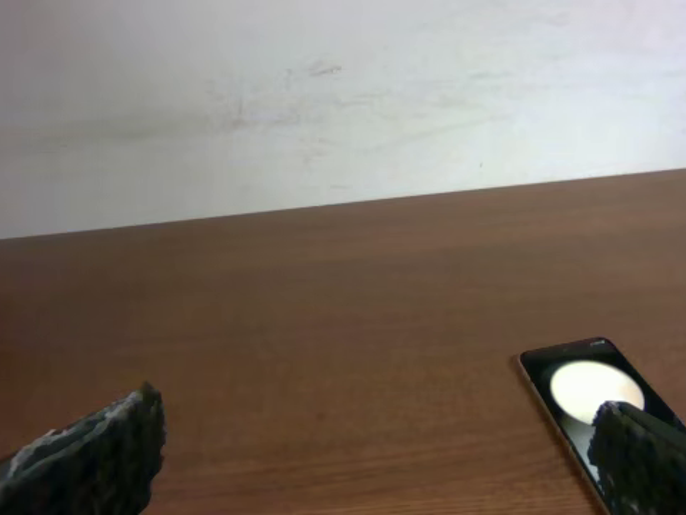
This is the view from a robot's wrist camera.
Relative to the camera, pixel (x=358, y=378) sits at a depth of 35 cm.
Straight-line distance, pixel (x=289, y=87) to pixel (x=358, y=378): 38 cm.
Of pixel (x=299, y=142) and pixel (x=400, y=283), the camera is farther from pixel (x=299, y=142).
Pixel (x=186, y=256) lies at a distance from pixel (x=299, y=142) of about 20 cm.
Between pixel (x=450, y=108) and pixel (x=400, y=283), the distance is 26 cm.
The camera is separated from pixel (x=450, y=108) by 57 cm.
